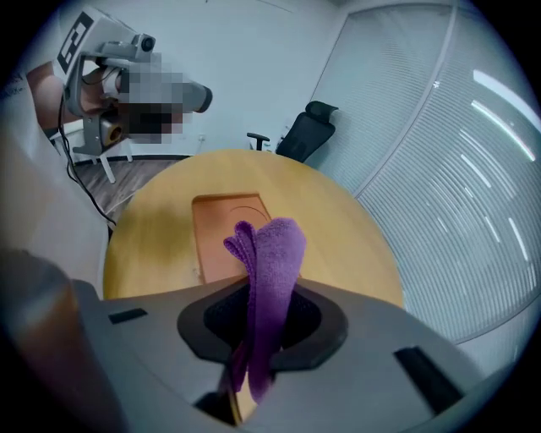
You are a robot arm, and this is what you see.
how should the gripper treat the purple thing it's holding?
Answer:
grip it gently, it's soft fabric
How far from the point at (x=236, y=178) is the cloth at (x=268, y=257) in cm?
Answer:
Around 41.1 cm, point to point.
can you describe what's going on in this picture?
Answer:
a gripper is holding a folded purple cloth above a round wooden-looking table with a flat orange-brown tray or box on it. another handheld gripper device is at the upper left, partly pixelated. behind the table there's a black office chair, a white wall and a wall of blinds with light strips reflected in it.
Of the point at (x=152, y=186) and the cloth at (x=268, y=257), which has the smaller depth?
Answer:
The cloth at (x=268, y=257), by the look of it.
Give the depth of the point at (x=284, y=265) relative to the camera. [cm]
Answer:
It's about 8.1 cm away.
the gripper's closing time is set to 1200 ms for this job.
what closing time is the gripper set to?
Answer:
it's set to 1200 ms.
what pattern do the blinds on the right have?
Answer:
thin, closely spaced horizontal lines
